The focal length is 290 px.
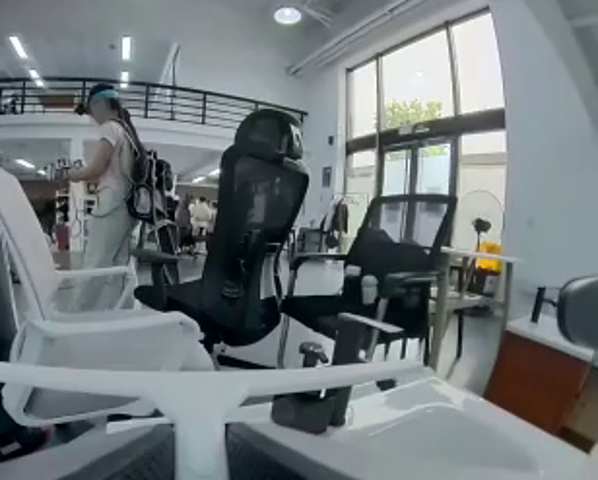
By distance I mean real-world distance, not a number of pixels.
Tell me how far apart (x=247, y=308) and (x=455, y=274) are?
1759 mm

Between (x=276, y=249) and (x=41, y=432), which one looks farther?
(x=276, y=249)

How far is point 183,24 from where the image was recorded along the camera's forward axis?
187.22 inches

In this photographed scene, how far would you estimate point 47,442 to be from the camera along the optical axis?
1.711ft

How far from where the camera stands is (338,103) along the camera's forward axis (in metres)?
5.69

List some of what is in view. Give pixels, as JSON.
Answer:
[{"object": "blade", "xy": [202, 389]}]

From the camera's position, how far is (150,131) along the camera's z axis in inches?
192.86

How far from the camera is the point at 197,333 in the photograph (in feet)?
1.61

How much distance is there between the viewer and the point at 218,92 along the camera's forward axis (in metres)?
5.71

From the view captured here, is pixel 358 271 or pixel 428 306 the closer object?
pixel 428 306

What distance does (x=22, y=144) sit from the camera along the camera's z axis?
3786 millimetres

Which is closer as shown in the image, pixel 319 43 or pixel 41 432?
pixel 41 432

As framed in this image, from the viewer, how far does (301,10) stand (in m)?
5.00

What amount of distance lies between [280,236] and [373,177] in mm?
4723

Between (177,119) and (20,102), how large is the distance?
3.14 m

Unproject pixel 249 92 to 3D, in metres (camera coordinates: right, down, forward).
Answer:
(-0.877, -3.134, 5.949)

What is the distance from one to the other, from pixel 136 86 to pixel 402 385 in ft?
20.65

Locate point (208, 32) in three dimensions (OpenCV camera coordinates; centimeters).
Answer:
(-145.0, -414.9, 505.8)
